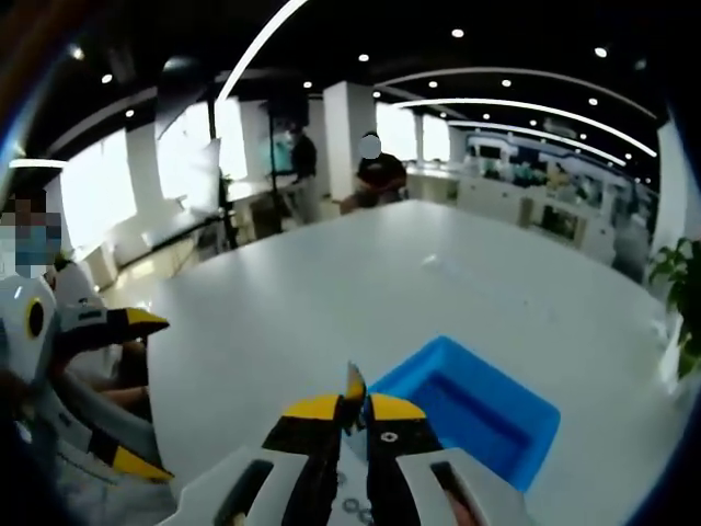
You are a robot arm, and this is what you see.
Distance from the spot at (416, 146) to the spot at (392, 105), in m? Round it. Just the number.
1.17
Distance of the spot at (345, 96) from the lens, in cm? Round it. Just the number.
293
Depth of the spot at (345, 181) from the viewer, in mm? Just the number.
3819
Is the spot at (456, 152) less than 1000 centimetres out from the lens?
Yes
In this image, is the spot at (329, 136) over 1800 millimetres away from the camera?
Yes
